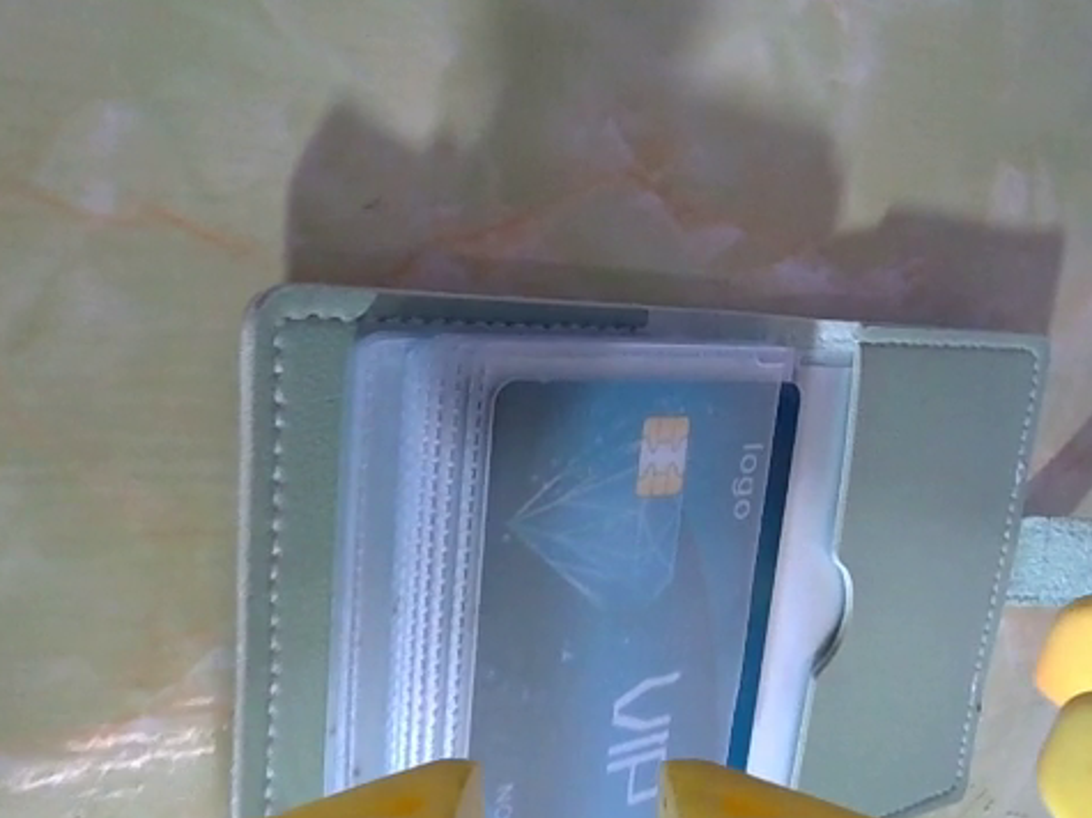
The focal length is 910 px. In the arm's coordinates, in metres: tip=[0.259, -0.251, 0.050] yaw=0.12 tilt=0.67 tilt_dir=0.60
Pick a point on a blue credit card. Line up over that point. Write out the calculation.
Blue credit card: at (617, 605)
Where the gripper would land: (464, 668)
Gap right in the picture ≈ 0.024 m
Gap up in the picture ≈ 0.004 m
Picture right, in the arm's axes = (cos(yaw), sin(yaw)) = (cos(0.12), sin(0.12)) = (0.993, 0.120)
Picture up, in the arm's axes = (-sin(yaw), cos(yaw)) = (-0.120, 0.993)
Move = gap right * picture right + gap up * picture up = 0.024 * (0.993, 0.120) + 0.004 * (-0.120, 0.993) = (0.023, 0.007) m
Goal = tip + move = (0.259, -0.251) + (0.023, 0.007) = (0.282, -0.244) m
Length of the move = sqrt(0.023^2 + 0.007^2) = 0.024 m
Lined up before moving (within 0.02 m)? 0.024 >= 0.02, so no
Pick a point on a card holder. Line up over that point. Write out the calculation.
Card holder: at (939, 559)
Where the gripper would land: (464, 668)
Gap right in the picture ≈ 0.110 m
Gap up in the picture ≈ -0.007 m, ignoring height (the point only appears above the landing spot because of the viewpoint)
Picture right, in the arm's axes = (cos(yaw), sin(yaw)) = (cos(0.12), sin(0.12)) = (0.993, 0.120)
Picture up, in the arm's axes = (-sin(yaw), cos(yaw)) = (-0.120, 0.993)
Move = gap right * picture right + gap up * picture up = 0.110 * (0.993, 0.120) + (-0.007) * (-0.120, 0.993) = (0.110, 0.006) m
Goal = tip + move = (0.259, -0.251) + (0.110, 0.006) = (0.369, -0.245) m
Length of the move = sqrt(0.110^2 + 0.006^2) = 0.110 m
Lined up before moving (within 0.02 m)? 0.110 >= 0.02, so no
